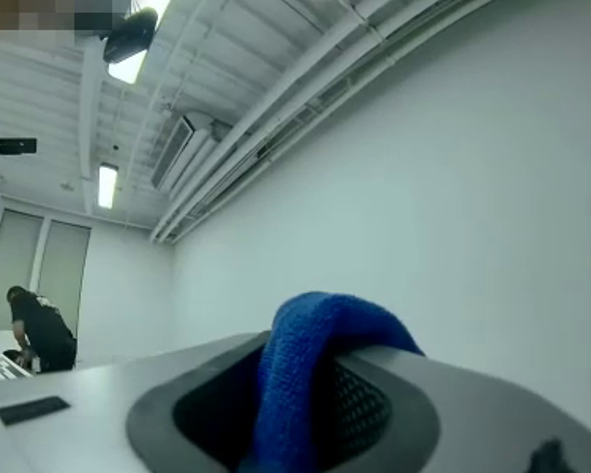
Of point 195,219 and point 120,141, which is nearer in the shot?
point 120,141

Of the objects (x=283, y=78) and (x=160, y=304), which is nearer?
(x=283, y=78)

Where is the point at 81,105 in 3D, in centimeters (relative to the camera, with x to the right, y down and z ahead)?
(-168.1, -100.5, 131.7)

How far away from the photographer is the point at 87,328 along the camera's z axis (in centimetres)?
290.0

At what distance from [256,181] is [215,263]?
110.0 centimetres

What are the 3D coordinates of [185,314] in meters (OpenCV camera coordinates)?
(-1.604, 1.161, 3.272)

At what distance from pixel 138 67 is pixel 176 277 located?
3.56 m

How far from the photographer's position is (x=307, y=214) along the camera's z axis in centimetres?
165.2

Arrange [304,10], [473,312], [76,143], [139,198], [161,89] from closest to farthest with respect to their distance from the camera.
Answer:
1. [473,312]
2. [304,10]
3. [161,89]
4. [76,143]
5. [139,198]

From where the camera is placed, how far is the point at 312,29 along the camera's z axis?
4.038ft

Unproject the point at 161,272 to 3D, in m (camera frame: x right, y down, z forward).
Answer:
(-2.364, 0.675, 3.907)

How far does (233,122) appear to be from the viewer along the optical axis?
6.586 feet

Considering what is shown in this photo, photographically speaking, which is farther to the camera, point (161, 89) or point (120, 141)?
point (120, 141)

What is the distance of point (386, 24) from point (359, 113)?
57.3 cm

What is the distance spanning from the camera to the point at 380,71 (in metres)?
1.16

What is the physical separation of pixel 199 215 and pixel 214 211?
0.43 metres

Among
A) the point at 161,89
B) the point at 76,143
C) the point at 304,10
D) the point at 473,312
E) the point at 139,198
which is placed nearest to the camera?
the point at 473,312

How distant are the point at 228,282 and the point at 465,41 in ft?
8.68

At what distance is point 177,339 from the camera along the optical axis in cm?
339.5

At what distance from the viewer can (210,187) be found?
2.38 metres

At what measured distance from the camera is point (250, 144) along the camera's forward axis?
178.9 cm

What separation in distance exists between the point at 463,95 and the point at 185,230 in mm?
3758

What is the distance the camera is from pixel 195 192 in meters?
2.60
